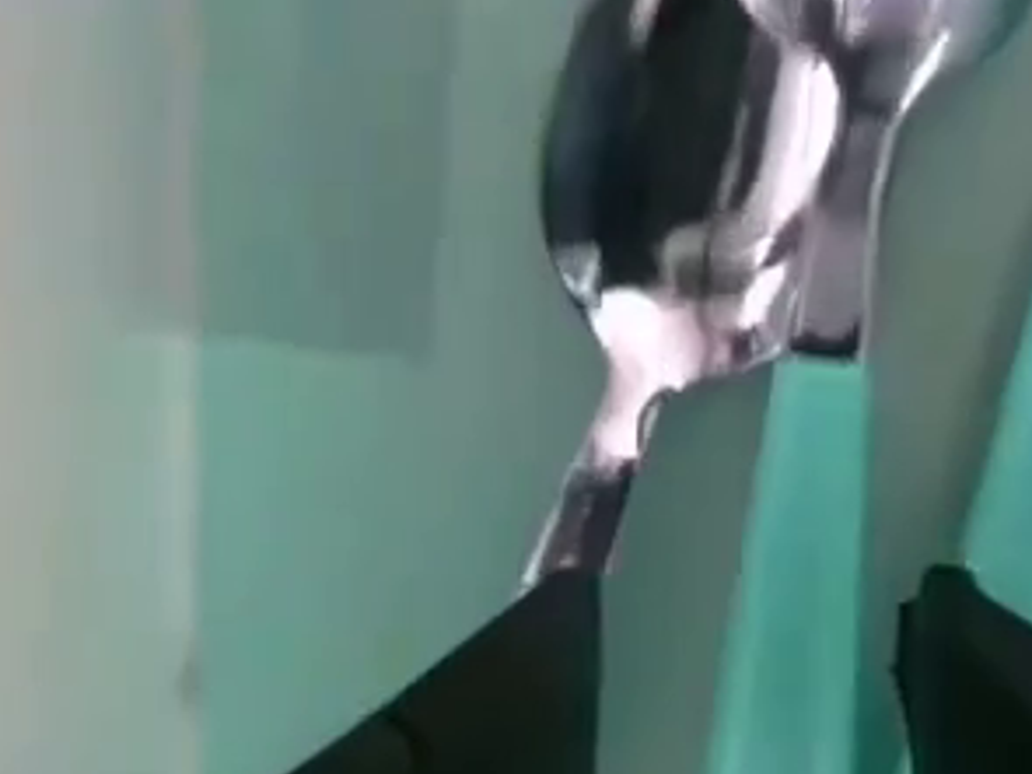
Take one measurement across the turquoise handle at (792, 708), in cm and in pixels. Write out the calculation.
Physical size ~ 1.4 cm
Edge pixels: (718, 701), (850, 715)
Size in the image = sqrt((850 - 718)**2 + (715 - 701)**2) = 133 px
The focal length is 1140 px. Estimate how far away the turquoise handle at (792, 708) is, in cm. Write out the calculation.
Depth = focal length * physical size / size in the image = 1140 * 1.4 / 133 = 12.0 cm
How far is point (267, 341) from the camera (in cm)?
14.3
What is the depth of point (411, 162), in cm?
13.6
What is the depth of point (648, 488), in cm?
13.0
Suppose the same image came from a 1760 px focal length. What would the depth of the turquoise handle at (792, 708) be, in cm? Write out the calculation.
Depth = focal length * physical size / size in the image = 1760 * 1.4 / 133 = 18.5 cm
